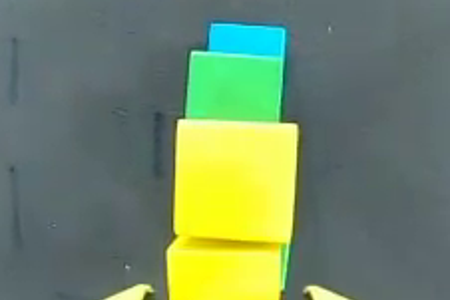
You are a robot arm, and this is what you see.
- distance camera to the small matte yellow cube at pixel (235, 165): 10.3cm.
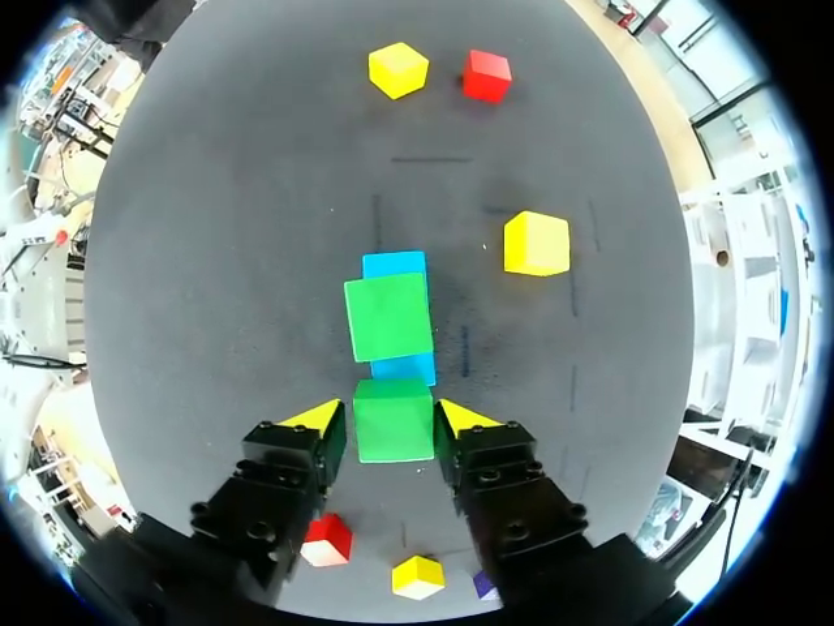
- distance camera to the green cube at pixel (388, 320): 9.8cm.
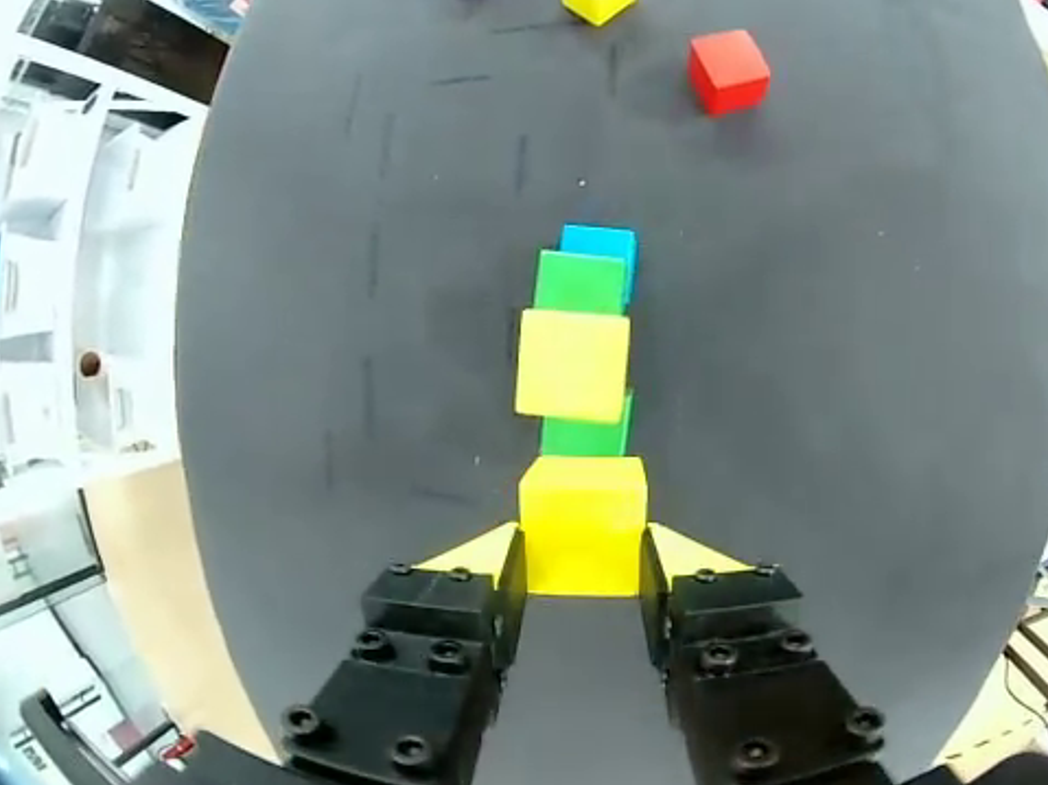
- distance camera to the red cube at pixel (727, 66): 17.2cm.
